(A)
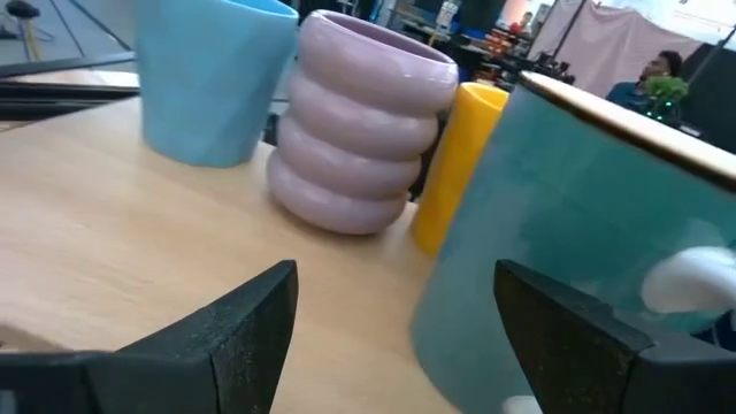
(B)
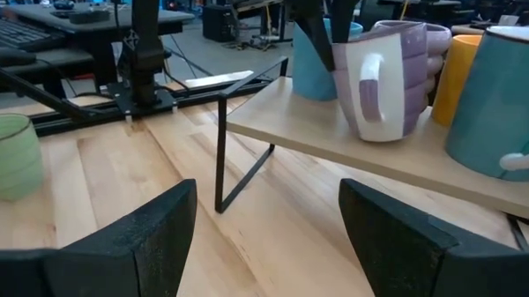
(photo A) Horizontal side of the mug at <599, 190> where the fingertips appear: left
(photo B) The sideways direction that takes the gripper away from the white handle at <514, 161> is left.
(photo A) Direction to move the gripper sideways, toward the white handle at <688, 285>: right.
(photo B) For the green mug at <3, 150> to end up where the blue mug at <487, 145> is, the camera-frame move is 532 millimeters right, 8 millimeters up and 110 millimeters back.
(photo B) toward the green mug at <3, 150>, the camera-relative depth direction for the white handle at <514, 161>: farther
